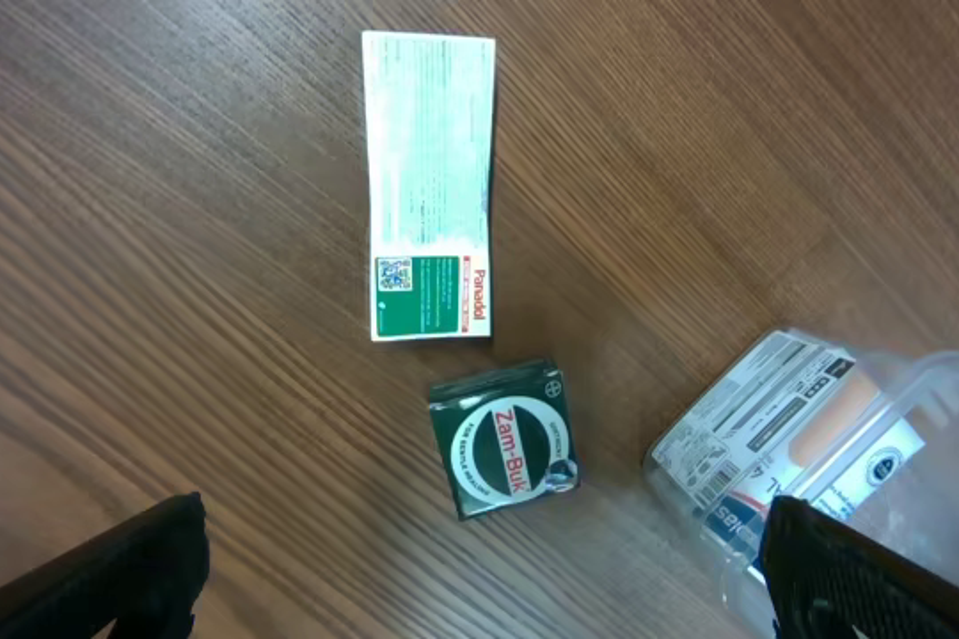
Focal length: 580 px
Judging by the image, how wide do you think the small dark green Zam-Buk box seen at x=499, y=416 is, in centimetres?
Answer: 6.0 cm
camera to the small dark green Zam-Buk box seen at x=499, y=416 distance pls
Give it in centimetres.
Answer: 25.8 cm
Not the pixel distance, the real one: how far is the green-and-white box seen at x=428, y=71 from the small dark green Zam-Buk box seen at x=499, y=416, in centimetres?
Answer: 14.6 cm
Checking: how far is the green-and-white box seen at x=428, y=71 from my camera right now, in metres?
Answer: 0.219 m
